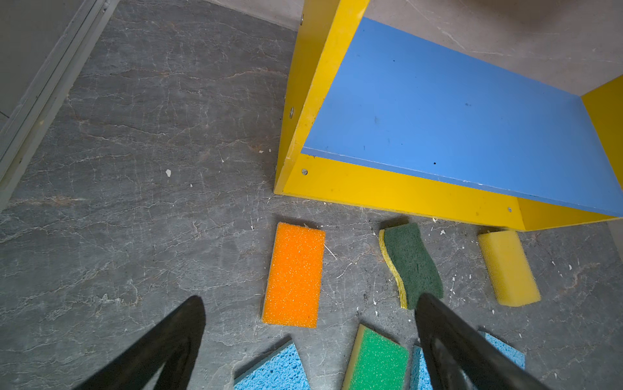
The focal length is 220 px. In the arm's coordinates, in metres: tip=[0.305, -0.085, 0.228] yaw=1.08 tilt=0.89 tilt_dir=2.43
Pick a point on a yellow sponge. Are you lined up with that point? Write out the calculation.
Yellow sponge: at (516, 289)
Going straight down, the gripper lands at: (269, 293)
Offset right in the image ≈ 0.402 m
Offset up in the image ≈ 0.001 m
Image right, in the arm's axes = (cos(yaw), sin(yaw)) = (cos(1.08), sin(1.08)) = (0.471, 0.882)
Image up, in the arm's axes = (-sin(yaw), cos(yaw)) = (-0.882, 0.471)
Move = offset right * image right + offset up * image up = 0.402 * (0.471, 0.882) + 0.001 * (-0.882, 0.471) = (0.188, 0.355) m
Goal = tip + move = (0.305, -0.085) + (0.188, 0.355) = (0.493, 0.270) m
Length of the move = sqrt(0.188^2 + 0.355^2) = 0.402 m
Lined up (within 0.02 m)? 0.402 >= 0.02, so no
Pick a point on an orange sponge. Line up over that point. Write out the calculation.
Orange sponge: at (293, 289)
Going straight down, the gripper lands at: (269, 293)
Offset right in the image ≈ 0.030 m
Offset up in the image ≈ 0.003 m
Image right, in the arm's axes = (cos(yaw), sin(yaw)) = (cos(1.08), sin(1.08)) = (0.471, 0.882)
Image up, in the arm's axes = (-sin(yaw), cos(yaw)) = (-0.882, 0.471)
Move = offset right * image right + offset up * image up = 0.030 * (0.471, 0.882) + 0.003 * (-0.882, 0.471) = (0.011, 0.028) m
Goal = tip + move = (0.305, -0.085) + (0.011, 0.028) = (0.316, -0.057) m
Length of the move = sqrt(0.011^2 + 0.028^2) = 0.030 m
Lined up before moving (within 0.02 m)? 0.030 >= 0.02, so no
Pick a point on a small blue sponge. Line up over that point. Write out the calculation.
Small blue sponge: at (277, 372)
Going straight down, the gripper lands at: (269, 293)
Offset right in the image ≈ 0.016 m
Offset up in the image ≈ -0.080 m
Image right, in the arm's axes = (cos(yaw), sin(yaw)) = (cos(1.08), sin(1.08)) = (0.471, 0.882)
Image up, in the arm's axes = (-sin(yaw), cos(yaw)) = (-0.882, 0.471)
Move = offset right * image right + offset up * image up = 0.016 * (0.471, 0.882) + (-0.080) * (-0.882, 0.471) = (0.078, -0.024) m
Goal = tip + move = (0.305, -0.085) + (0.078, -0.024) = (0.383, -0.109) m
Length of the move = sqrt(0.078^2 + (-0.024)^2) = 0.082 m
Lined up before moving (within 0.02 m)? 0.082 >= 0.02, so no
